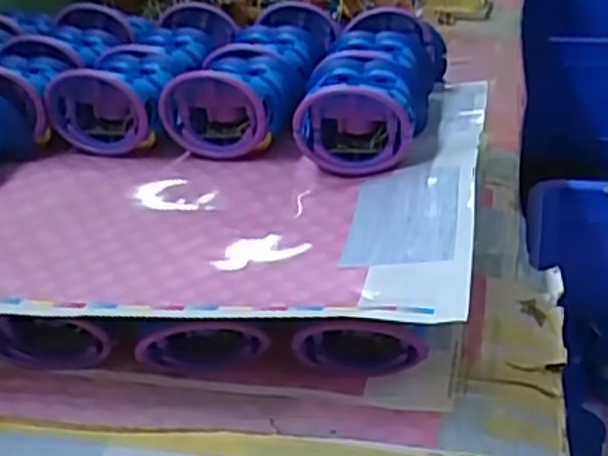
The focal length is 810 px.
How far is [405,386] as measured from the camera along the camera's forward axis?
1.654 ft

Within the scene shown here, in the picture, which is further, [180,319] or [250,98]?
[250,98]

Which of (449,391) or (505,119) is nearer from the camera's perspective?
(449,391)

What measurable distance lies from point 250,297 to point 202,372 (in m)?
0.09

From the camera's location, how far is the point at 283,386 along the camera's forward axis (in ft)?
1.69

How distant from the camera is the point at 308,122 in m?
0.58

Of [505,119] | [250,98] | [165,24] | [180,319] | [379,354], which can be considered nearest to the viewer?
[180,319]

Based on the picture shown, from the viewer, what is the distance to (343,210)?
549mm

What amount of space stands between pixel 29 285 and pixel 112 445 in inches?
4.26

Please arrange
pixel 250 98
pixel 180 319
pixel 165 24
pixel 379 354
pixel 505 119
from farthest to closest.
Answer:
pixel 505 119, pixel 165 24, pixel 250 98, pixel 379 354, pixel 180 319

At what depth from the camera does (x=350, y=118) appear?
0.57m

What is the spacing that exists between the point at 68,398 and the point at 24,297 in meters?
0.08

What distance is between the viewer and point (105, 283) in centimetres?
48.9

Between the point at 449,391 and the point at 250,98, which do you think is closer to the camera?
the point at 449,391

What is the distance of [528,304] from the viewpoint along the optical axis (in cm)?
56.4

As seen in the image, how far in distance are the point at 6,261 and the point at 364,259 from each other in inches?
8.83

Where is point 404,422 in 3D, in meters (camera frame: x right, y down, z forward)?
(0.059, 0.114, 0.477)

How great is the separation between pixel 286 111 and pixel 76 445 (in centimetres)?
26.9

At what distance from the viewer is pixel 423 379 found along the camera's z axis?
506mm

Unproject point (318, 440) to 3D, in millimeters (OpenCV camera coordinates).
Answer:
(9, 121, 466)

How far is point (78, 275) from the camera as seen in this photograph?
50.6cm

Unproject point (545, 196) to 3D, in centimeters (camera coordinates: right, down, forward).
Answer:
(29.0, -3.7, 95.8)

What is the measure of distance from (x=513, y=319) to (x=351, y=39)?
0.28 m
